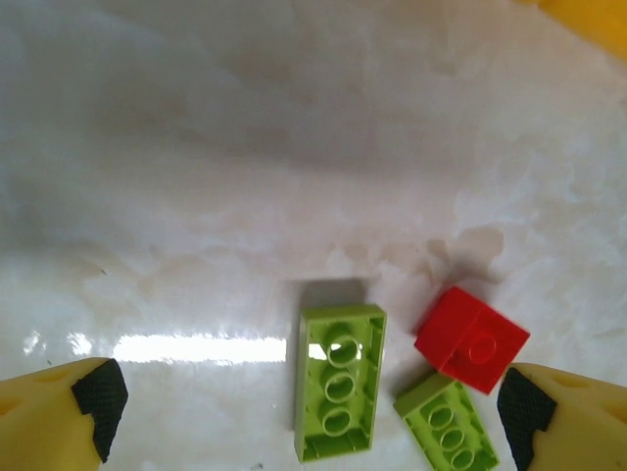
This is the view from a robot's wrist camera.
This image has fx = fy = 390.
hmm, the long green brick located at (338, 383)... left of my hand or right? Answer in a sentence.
To reach the long green brick located at (338, 383), the hand has to go right.
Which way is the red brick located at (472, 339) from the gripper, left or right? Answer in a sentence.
Compared with the jaws, the red brick located at (472, 339) is off to the right.
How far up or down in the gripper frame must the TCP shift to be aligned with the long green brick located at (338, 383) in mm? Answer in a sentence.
To bring the jaws onto the long green brick located at (338, 383) vertically in the wrist view, the gripper should travel 49 mm down.
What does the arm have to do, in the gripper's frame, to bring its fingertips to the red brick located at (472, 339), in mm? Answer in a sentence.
The gripper should go 65 mm right, 30 mm down and 51 mm forward.
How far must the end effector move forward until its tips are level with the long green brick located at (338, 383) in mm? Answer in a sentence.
Looking down the gripper's axis, the fingertips are behind the long green brick located at (338, 383) by 45 mm.
